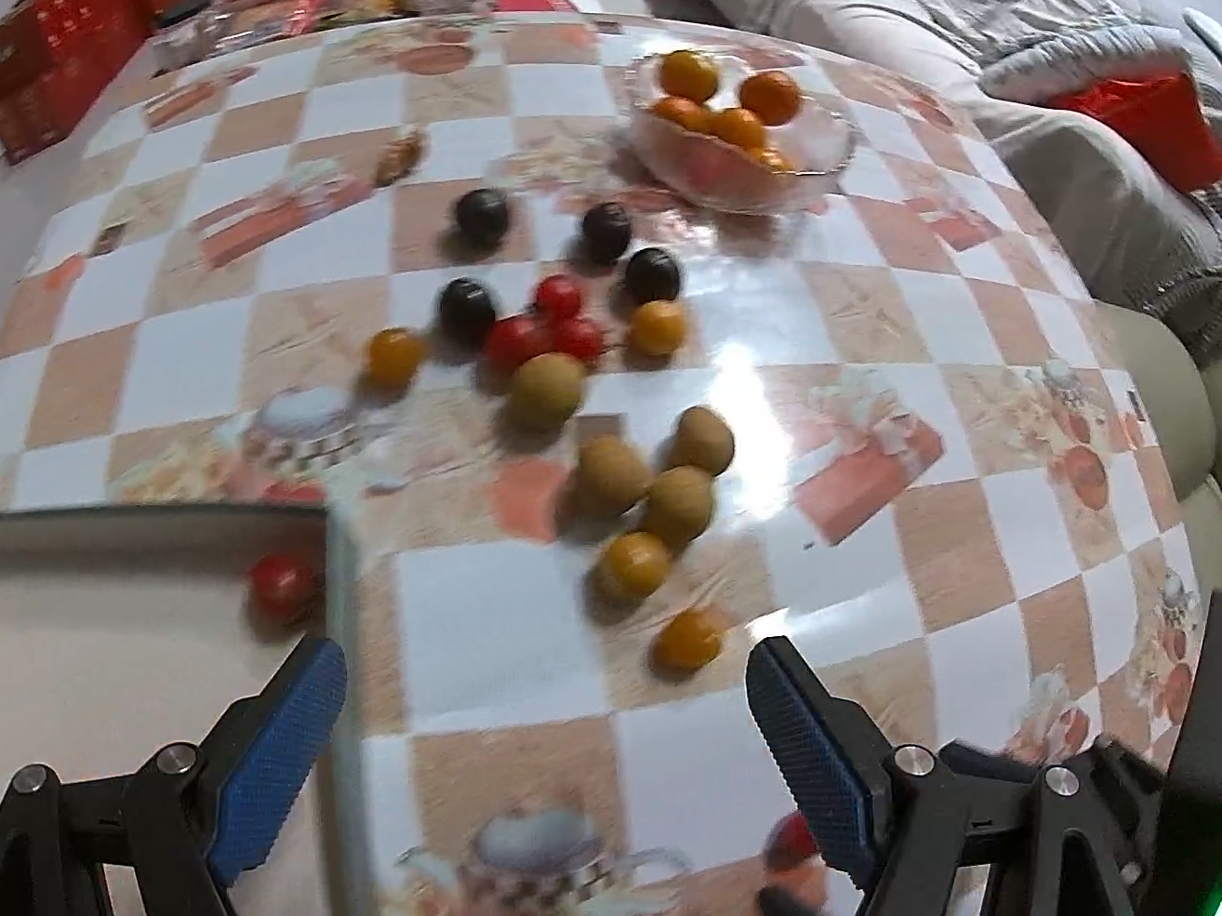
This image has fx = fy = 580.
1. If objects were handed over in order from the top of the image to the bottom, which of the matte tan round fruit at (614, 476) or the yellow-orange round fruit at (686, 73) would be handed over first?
the yellow-orange round fruit
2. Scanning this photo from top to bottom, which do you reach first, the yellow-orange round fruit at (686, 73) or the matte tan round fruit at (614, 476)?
the yellow-orange round fruit
